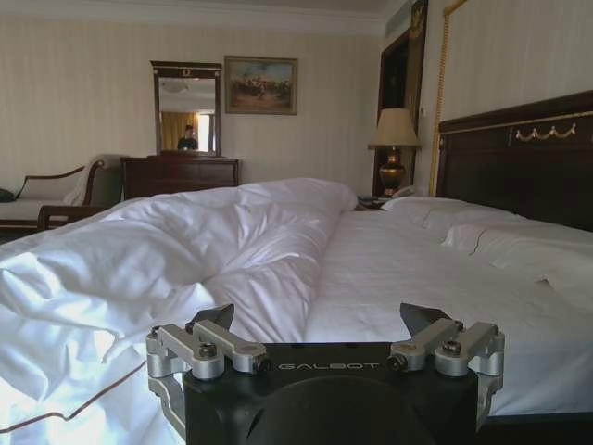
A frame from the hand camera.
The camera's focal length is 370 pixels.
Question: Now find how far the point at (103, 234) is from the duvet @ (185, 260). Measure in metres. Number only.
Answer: 0.162

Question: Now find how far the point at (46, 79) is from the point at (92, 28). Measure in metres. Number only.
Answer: 0.714

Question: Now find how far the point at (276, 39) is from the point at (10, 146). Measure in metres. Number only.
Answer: 3.061

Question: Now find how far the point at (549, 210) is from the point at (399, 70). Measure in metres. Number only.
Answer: 2.751

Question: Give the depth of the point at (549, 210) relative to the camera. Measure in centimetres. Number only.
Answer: 157.1

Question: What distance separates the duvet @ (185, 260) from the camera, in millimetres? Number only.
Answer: 681

